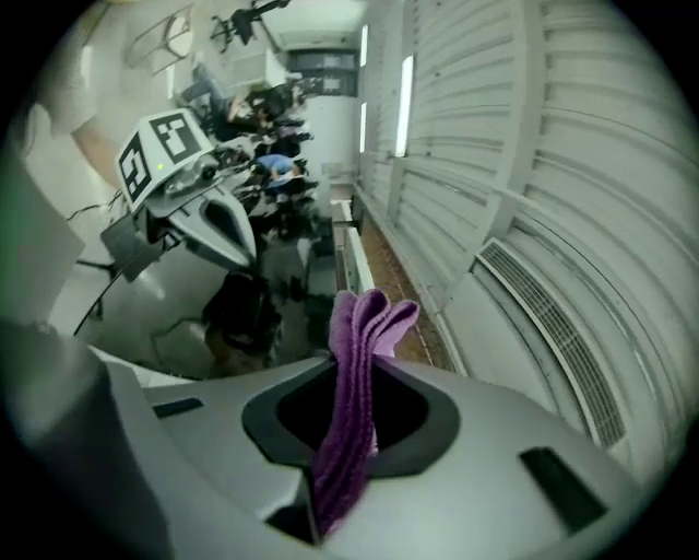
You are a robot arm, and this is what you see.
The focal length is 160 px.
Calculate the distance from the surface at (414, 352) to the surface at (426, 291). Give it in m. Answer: Estimated: 0.564 meters.
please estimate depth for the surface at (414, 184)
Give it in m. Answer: 2.114 meters or so.
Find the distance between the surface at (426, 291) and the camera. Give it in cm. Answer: Its depth is about 143.9 centimeters.
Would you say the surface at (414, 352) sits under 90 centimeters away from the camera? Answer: No
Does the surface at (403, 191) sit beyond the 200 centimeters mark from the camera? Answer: Yes
